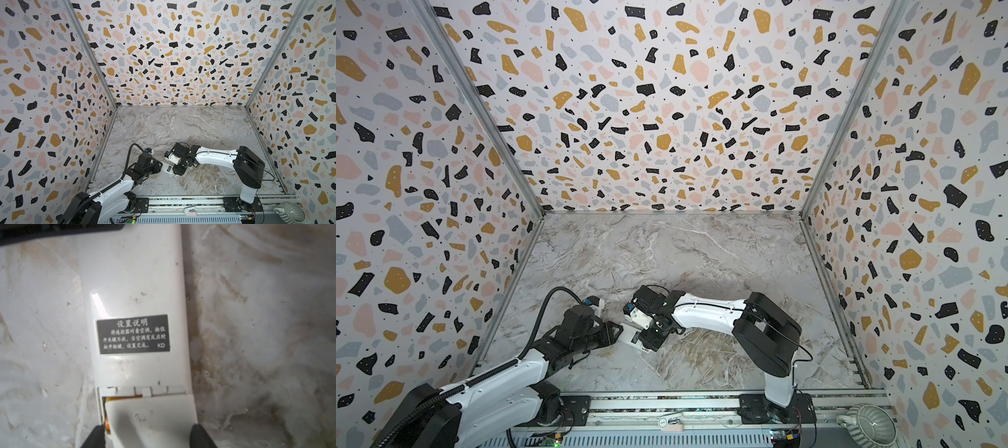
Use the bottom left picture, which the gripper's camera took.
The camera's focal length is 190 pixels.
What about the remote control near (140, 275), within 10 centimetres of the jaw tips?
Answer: yep
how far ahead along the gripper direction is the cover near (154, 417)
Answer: roughly 8 millimetres
